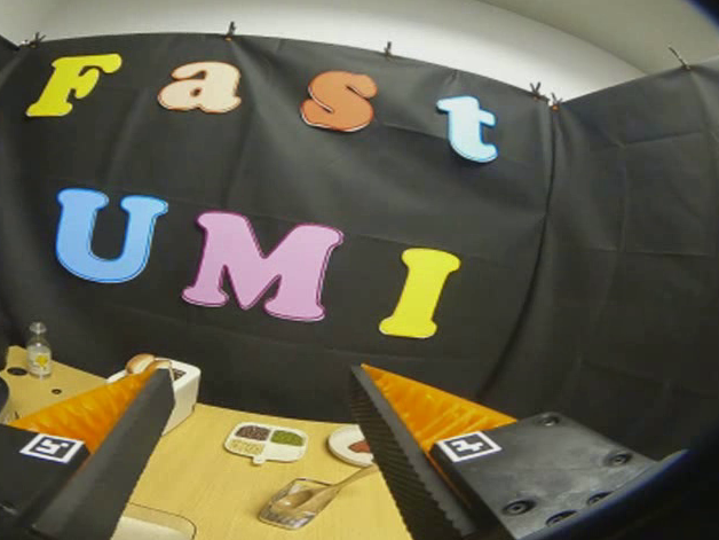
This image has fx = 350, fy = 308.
(1) How much greater is the camera distance to the spot at pixel (413, 278) than to the spot at pixel (204, 447) in cm? Leave out the unit.
Solution: 28.1
(2) I'm trying to figure out if the spot at pixel (392, 28) or the spot at pixel (91, 61) is closer to the camera. Which?
Solution: spot at pixel (91, 61)
(3) Depth of the spot at pixel (73, 163) from the viewer in cm? Leave out the unit.
Solution: 64.4
(4) How far away does the spot at pixel (545, 306) sit from the point where this was shot in cm? Leave out the unit.
Solution: 90.1
(5) Work out how far the spot at pixel (134, 69) is from the camera's viewpoint. I need it in cm. Leave out the unit.
Solution: 66.0
(6) How far is the spot at pixel (204, 447) from the spot at pixel (73, 163) in cm? Leave out the unit.
Solution: 88.4
